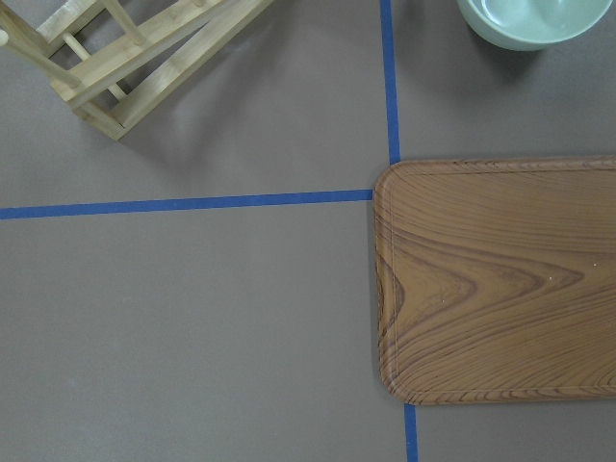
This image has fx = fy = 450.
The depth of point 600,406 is 0.400 meters.
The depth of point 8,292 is 0.408 meters.
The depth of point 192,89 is 0.416 meters.
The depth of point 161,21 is 0.341 meters.
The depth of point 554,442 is 0.399 meters.
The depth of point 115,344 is 0.405 meters.
